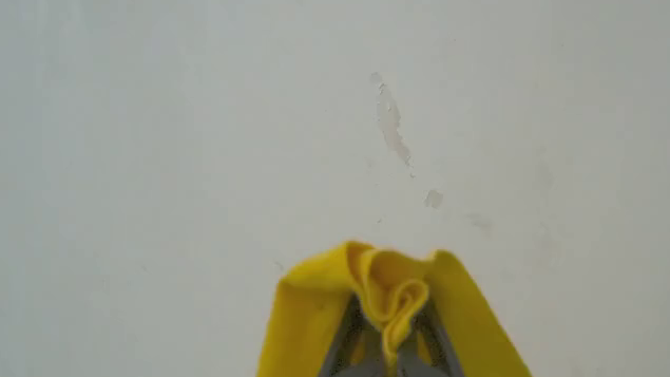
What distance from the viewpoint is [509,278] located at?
0.415m

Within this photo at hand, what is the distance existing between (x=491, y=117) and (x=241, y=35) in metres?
0.273

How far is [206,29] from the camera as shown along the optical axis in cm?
57.5

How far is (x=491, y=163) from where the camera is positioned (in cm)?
42.2

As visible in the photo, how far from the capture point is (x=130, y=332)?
65.5cm

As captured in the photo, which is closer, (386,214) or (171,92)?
(386,214)

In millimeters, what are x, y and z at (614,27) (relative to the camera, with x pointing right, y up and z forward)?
(204, 118, 372)

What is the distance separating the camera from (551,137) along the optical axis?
39.7cm

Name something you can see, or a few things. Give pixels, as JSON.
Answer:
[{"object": "garment", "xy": [386, 275]}]

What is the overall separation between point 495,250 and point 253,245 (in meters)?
0.253

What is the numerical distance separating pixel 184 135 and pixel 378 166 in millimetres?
236

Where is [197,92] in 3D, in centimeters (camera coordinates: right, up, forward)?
(-14.4, 10.0, 58.2)

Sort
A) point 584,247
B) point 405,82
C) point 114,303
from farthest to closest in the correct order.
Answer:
1. point 114,303
2. point 405,82
3. point 584,247

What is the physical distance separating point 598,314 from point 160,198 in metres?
0.472

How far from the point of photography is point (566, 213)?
0.391 m

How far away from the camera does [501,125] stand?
16.42 inches

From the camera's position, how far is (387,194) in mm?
471

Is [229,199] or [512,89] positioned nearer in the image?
[512,89]
